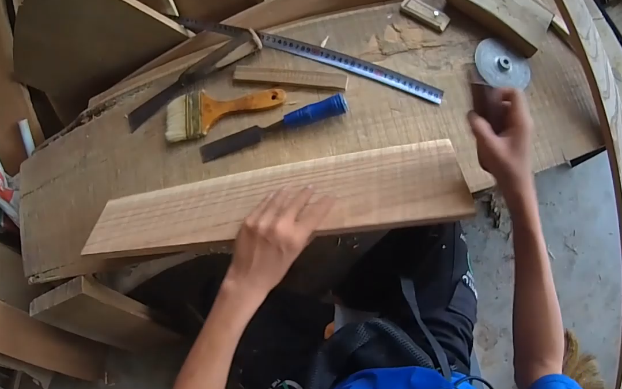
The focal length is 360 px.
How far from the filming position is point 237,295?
356 mm

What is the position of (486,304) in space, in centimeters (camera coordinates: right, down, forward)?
(37.1, 23.1, 65.9)

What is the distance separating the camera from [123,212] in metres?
0.467

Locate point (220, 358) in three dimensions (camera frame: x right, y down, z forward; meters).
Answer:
(-0.097, 0.174, 0.343)

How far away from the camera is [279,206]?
0.393 meters

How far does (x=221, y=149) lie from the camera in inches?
19.49

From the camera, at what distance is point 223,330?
0.348 meters

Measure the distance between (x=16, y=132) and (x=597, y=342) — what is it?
1449mm

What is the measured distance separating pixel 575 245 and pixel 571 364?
27.2 cm

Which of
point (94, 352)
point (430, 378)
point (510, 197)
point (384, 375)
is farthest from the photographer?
point (94, 352)

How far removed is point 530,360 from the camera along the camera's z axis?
11.48 inches

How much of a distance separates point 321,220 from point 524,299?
241mm

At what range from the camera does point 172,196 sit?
0.469 m

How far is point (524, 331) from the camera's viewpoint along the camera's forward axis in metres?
0.308

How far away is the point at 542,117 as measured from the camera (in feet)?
1.449

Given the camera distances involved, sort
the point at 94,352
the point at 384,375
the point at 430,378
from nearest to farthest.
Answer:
the point at 430,378 < the point at 384,375 < the point at 94,352

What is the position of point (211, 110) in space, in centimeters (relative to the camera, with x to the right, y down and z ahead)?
(-14.7, -12.4, 50.0)

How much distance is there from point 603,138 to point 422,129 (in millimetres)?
320

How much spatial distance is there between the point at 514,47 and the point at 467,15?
0.089 meters

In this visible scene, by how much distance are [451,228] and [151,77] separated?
57.8 cm

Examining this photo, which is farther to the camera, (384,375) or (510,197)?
(384,375)

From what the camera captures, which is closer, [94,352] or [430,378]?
[430,378]
